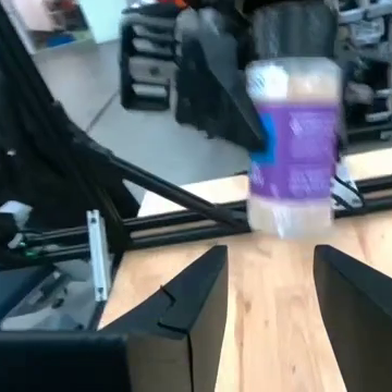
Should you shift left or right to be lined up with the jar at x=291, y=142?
Right!

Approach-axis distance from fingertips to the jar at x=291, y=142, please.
7.6 cm or so.

